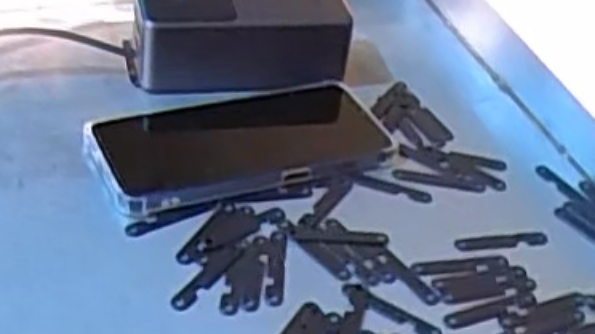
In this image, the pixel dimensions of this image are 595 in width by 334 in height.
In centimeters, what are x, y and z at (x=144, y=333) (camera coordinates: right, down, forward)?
(-6.8, 7.4, 42.7)

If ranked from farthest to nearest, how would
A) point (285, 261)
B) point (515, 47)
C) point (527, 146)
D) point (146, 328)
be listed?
point (515, 47), point (527, 146), point (285, 261), point (146, 328)

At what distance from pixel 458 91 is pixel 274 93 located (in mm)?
123

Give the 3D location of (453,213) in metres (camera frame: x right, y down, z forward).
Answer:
(0.084, 0.025, 0.515)

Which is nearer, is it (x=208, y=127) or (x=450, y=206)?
(x=450, y=206)

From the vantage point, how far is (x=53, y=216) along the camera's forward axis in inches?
19.00

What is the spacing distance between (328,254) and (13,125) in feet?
0.640

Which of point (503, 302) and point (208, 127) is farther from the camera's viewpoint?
point (208, 127)

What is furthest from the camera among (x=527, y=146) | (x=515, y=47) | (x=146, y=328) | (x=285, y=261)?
(x=515, y=47)

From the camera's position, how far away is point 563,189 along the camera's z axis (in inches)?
21.55

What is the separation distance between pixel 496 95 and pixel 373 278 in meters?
0.200

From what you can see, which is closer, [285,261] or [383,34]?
[285,261]

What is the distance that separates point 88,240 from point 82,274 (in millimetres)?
23

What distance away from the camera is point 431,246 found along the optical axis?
49.1 centimetres

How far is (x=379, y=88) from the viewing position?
0.612m

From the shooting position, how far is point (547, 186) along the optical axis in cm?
55.0

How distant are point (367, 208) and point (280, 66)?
11.5cm

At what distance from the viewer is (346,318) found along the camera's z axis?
17.53 inches

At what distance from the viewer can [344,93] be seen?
0.589 m

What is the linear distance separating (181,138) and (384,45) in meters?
0.158

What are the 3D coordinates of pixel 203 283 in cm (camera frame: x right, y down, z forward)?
(-4.4, 5.5, 45.2)

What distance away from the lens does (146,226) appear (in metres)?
0.482

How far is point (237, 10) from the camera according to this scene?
56.8cm
